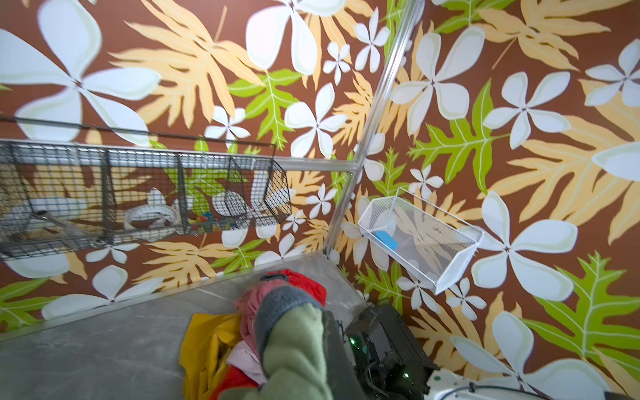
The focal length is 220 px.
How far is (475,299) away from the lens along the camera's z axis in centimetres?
57.7

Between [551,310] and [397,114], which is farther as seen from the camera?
[397,114]

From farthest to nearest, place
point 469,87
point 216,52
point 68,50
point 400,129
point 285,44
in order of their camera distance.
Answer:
point 400,129
point 469,87
point 285,44
point 216,52
point 68,50

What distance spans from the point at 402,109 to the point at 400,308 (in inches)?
24.32

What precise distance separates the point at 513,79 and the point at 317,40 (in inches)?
17.95

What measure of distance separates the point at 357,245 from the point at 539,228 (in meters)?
0.550

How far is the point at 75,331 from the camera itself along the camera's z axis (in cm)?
50.6

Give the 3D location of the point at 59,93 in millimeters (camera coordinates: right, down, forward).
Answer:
(-424, -160, 365)

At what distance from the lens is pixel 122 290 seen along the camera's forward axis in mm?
593

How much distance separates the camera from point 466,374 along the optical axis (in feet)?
1.990

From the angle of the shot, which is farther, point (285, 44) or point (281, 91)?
point (281, 91)

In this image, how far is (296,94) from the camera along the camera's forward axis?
0.596 metres

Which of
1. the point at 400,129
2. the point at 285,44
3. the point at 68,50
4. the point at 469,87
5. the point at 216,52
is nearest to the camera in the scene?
the point at 68,50

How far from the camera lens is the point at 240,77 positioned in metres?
0.503

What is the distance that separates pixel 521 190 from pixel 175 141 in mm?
768

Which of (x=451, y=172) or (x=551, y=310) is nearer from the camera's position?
(x=551, y=310)

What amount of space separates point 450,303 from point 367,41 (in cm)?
73.3

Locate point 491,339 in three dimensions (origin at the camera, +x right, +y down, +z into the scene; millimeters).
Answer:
(427, 328, 554)

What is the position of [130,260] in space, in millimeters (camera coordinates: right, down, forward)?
(-480, 149, 569)

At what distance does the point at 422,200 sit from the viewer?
0.678m

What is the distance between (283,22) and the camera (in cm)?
49.4

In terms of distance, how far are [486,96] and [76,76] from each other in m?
0.817

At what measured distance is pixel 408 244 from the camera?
0.721 meters
